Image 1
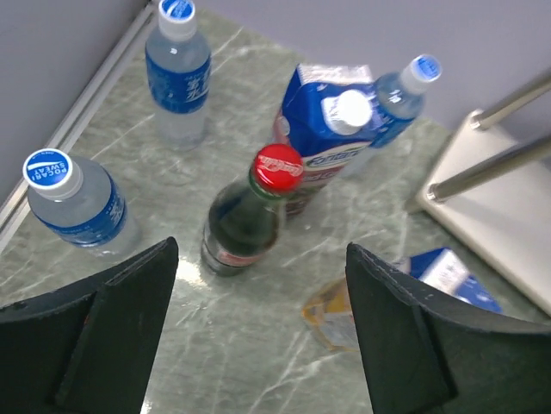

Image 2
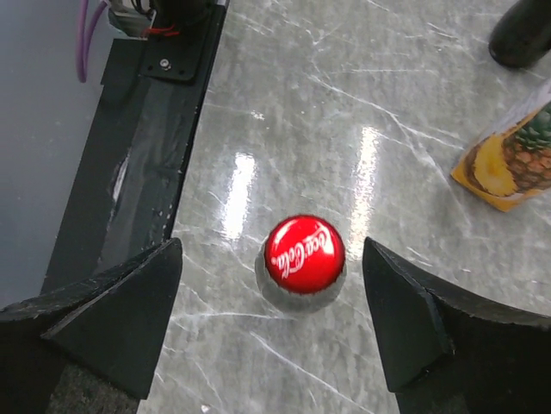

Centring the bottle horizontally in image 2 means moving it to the left.
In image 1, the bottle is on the left.
